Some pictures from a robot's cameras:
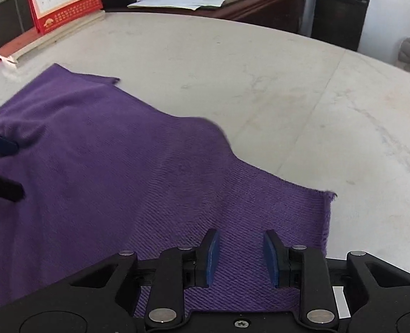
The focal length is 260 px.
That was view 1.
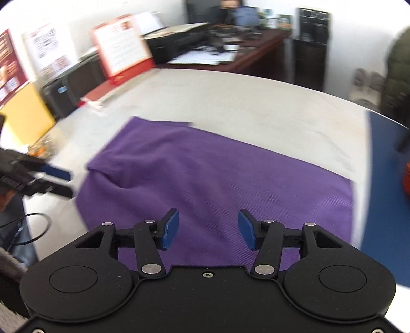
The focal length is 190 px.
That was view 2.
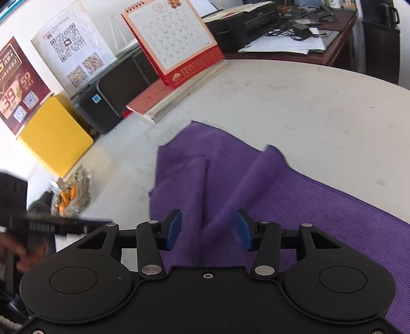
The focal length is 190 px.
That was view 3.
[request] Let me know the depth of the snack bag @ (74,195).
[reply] 35.8 centimeters
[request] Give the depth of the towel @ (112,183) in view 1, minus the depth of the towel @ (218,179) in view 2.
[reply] -7.8 centimeters
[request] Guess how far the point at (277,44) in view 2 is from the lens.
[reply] 104.6 centimeters
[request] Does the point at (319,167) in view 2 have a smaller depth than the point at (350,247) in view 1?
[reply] Nope
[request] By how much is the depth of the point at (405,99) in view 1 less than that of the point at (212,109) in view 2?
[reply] 15.2 centimeters
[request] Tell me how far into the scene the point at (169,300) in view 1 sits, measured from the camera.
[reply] 6.3 centimeters
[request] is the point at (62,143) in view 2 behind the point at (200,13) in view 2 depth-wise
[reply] Nope
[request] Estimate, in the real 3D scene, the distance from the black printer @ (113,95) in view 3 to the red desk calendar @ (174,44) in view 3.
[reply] 24.7 centimeters
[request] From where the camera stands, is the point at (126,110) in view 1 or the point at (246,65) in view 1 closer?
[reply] The point at (126,110) in view 1
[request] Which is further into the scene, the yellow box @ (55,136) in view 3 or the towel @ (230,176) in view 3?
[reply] The yellow box
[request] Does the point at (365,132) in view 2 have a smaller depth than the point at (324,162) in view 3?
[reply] Nope
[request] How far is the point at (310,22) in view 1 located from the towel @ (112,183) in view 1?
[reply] 173.6 centimeters
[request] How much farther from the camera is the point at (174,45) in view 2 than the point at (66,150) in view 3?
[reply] 26.7 centimeters
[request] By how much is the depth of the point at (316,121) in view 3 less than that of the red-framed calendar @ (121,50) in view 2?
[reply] 29.8 centimeters
